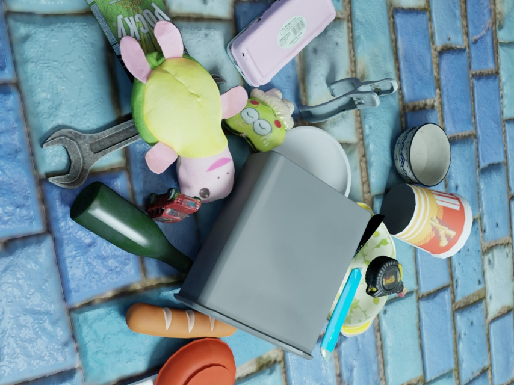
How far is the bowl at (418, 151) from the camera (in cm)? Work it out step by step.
Edge pixels: (426, 122), (426, 187)
Real span ≈ 11.8 cm
Apparent span = 187 - 122 = 65 px
Focal length ≈ 550 px
Depth = focal length × real span / apparent span = 550 × 11.8 / 65 = 99.8 cm
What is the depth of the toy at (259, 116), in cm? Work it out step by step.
Edge pixels: (277, 89), (236, 134)
Real span ≈ 8.9 cm
Apparent span = √((277 - 236)² + (134 - 89)²) = 61 px
Depth = focal length × real span / apparent span = 550 × 8.9 / 61 = 80.2 cm
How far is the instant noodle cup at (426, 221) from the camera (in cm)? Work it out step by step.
Edge pixels: (380, 210), (471, 230)
Real span ≈ 16.8 cm
Apparent span = √((471 - 380)² + (230 - 210)²) = 93 px
Depth = focal length × real span / apparent span = 550 × 16.8 / 93 = 99.4 cm
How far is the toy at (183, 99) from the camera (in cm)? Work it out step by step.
Edge pixels: (162, 20), (214, 201)
Real span ≈ 23.8 cm
Apparent span = √((214 - 162)² + (201 - 20)²) = 188 px
Depth = focal length × real span / apparent span = 550 × 23.8 / 188 = 69.6 cm
